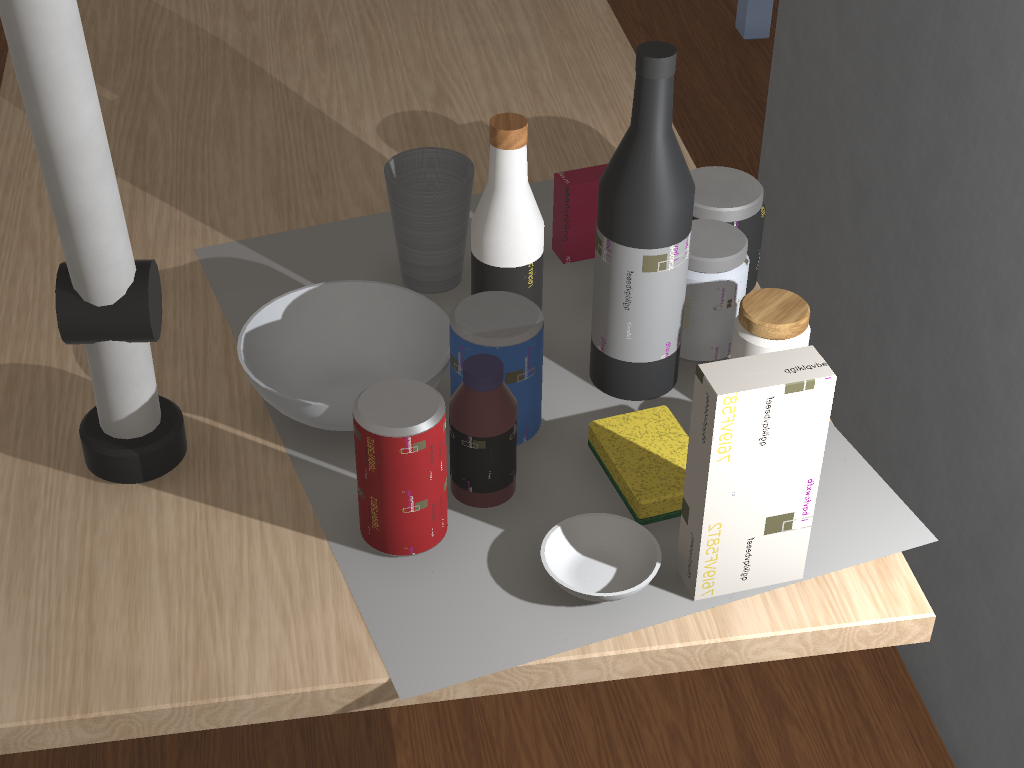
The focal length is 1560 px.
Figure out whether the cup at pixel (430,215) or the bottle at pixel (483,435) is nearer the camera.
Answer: the bottle
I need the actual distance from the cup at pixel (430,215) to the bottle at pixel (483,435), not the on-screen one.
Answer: about 11.5 inches
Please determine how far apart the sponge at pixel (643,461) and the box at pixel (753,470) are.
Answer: about 6.4 inches
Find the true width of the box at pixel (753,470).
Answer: about 3.6 inches
